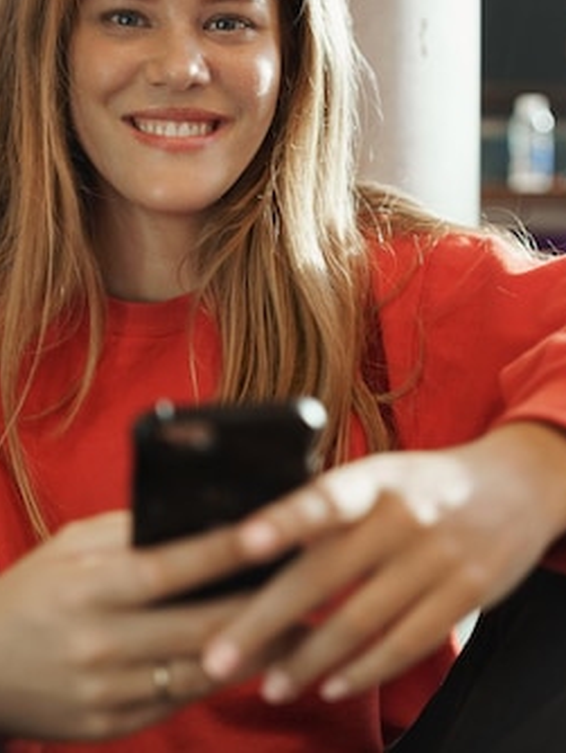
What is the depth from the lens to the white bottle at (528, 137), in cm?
372.9
